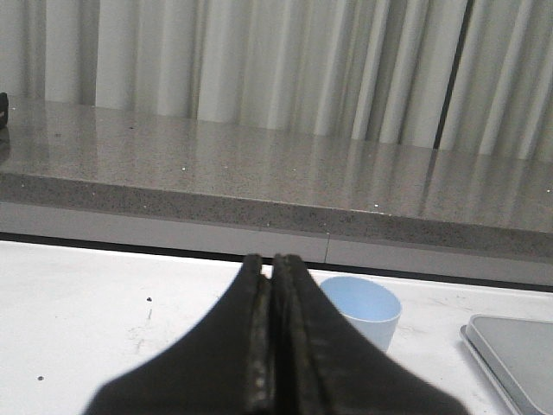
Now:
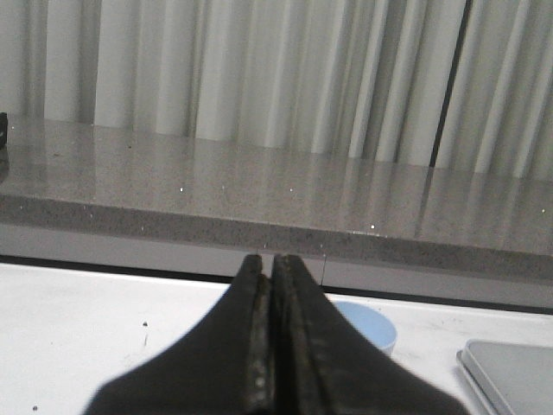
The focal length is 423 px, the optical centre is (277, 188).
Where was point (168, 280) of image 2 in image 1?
[171, 258]
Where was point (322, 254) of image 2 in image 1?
[326, 232]
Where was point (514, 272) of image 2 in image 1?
[518, 250]
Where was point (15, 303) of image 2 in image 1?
[18, 279]
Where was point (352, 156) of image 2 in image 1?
[355, 138]
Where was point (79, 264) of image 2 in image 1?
[82, 243]
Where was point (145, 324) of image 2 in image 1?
[149, 299]
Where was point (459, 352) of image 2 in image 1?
[463, 326]
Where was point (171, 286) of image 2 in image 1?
[174, 264]
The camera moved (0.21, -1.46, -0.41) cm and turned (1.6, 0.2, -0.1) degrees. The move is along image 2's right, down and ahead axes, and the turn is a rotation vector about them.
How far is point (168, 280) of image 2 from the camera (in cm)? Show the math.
Same point in image 1: (171, 258)
Lens distortion: small
With the camera's turn undone = (171, 258) rotated by (-1.6, -0.2, 0.1) degrees = (169, 270)
Disparity in y = 270 - 280 = -10 px
Pixels from centre = 270 - 188 = 82 px
Depth = (focal length * move down - pixels from centre * move ahead) / disparity = (423 * (-1.46) - 82 * (-0.41)) / (-10) = (-617.58 - (-33.62)) / (-10) = -583.96 / (-10) = 58.4 cm
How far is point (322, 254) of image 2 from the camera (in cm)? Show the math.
Same point in image 1: (326, 232)
Lens distortion: small
With the camera's turn undone = (326, 232) rotated by (-1.6, -0.2, 0.1) degrees = (325, 244)
Disparity in y = 244 - 254 = -10 px
Pixels from centre = 244 - 188 = 56 px
Depth = (focal length * move down - pixels from centre * move ahead) / disparity = (423 * (-1.46) - 56 * (-0.41)) / (-10) = (-617.58 - (-22.96)) / (-10) = -594.62 / (-10) = 59.5 cm
